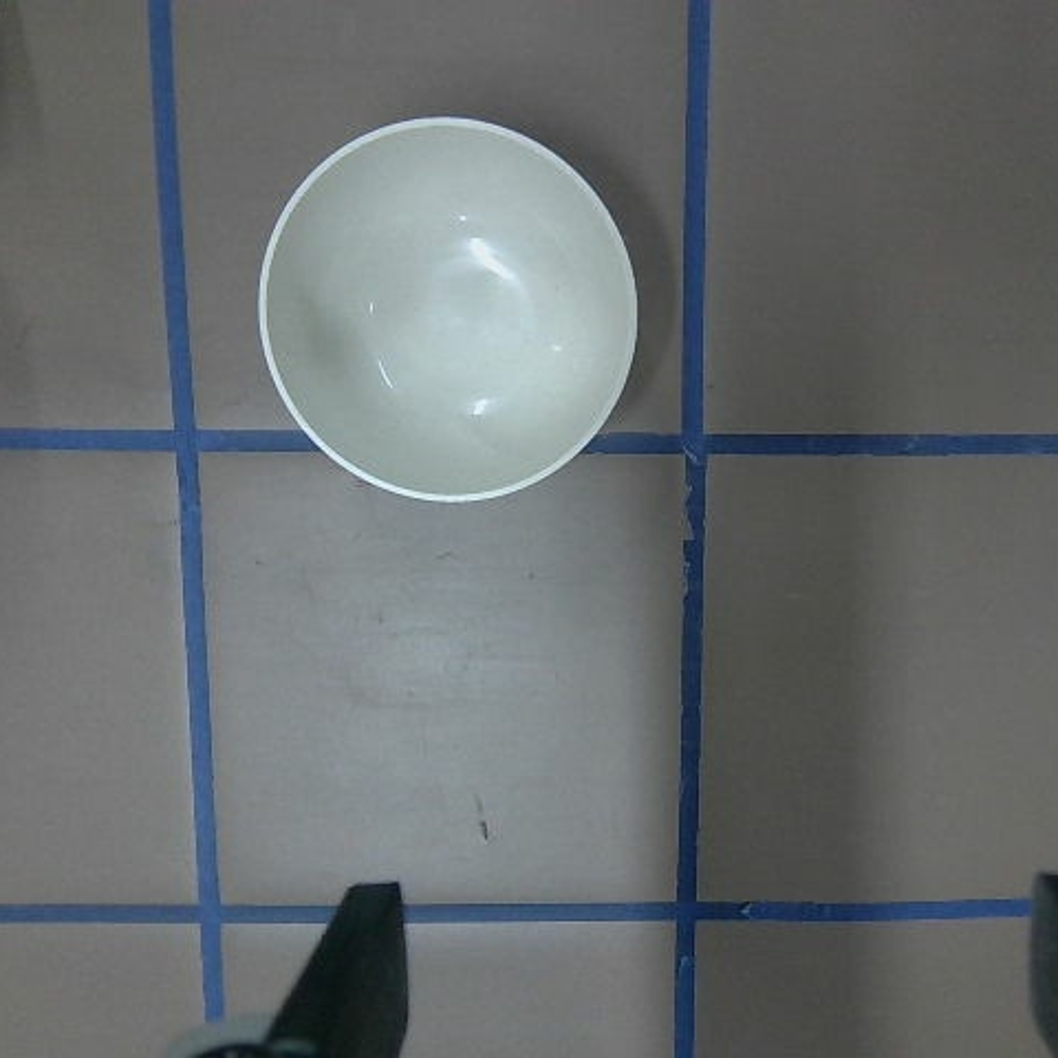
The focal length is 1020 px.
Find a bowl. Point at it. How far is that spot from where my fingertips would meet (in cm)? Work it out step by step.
Where the fingertips would meet: at (711, 899), depth ≈ 16.0 cm
Bowl: at (446, 285), depth ≈ 47.3 cm
Ahead = object depth - fingertip depth = 47.3 - 16.0 = 31.3 cm
Right of the fingertips ≈ -9.8 cm
Down from the fingertips ≈ -17.2 cm
Straight-line distance = √(ahead² + right² + down²) = √(31.3² + (-9.8)² + (-17.2)²) = 37.0 cm
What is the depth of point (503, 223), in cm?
46.0
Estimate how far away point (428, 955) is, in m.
0.525
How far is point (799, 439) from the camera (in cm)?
49.1
